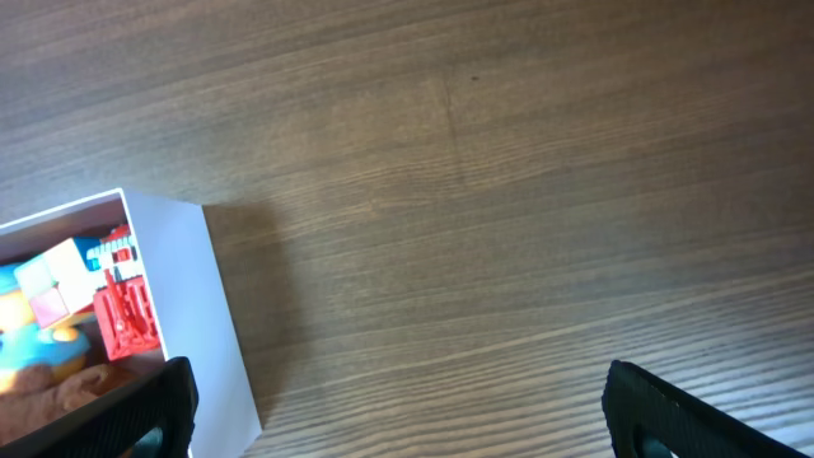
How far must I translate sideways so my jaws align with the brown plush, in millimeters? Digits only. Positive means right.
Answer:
-250
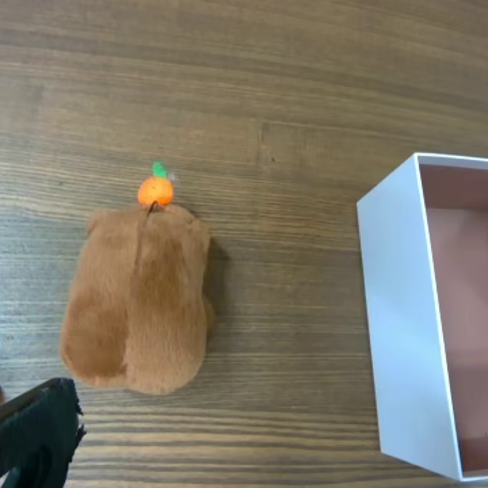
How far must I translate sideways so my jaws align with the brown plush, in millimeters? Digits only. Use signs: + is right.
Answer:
-74
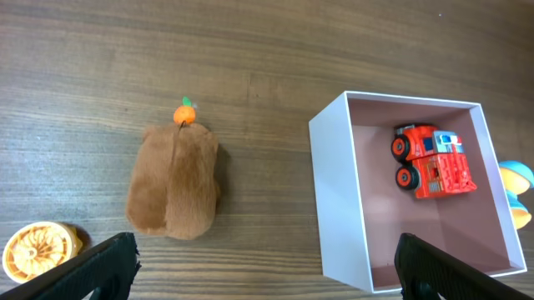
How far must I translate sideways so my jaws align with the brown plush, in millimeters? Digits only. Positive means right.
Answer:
-73
